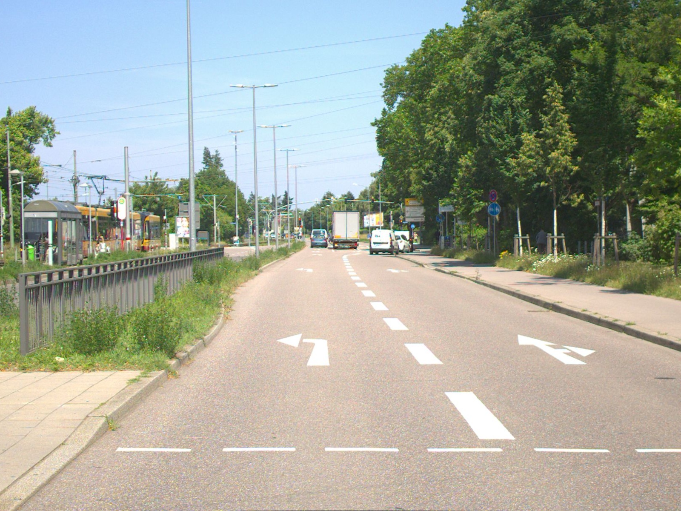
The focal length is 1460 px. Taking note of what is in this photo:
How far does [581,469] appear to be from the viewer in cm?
922

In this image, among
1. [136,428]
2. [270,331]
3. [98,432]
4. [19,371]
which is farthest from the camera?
[270,331]

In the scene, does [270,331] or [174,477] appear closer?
[174,477]

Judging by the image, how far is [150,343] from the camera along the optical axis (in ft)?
51.9

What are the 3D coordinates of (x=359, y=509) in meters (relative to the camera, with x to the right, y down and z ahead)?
(0.11, 1.37, 7.90)

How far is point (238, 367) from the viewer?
16.2 m

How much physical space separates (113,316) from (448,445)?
9.49m

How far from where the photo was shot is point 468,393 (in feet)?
44.4

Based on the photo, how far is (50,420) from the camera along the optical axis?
10802 millimetres

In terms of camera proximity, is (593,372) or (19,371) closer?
(19,371)

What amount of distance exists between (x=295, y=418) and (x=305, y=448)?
5.40 feet

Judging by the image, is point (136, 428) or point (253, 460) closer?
point (253, 460)

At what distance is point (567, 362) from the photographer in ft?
55.4

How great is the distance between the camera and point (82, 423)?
35.2 feet

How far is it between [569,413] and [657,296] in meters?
18.8

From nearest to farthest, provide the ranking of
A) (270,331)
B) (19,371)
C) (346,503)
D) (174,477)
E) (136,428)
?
(346,503)
(174,477)
(136,428)
(19,371)
(270,331)

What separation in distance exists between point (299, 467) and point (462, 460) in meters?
1.09

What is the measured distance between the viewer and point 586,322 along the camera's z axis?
2471cm

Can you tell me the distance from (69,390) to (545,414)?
4131 mm

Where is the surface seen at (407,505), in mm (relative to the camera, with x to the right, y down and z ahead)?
(371, 1369, 8056)

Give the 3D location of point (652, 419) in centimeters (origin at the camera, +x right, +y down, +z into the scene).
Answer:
(249, 130, 1165)

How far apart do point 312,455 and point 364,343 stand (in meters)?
9.89

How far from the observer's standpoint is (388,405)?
41.3 feet
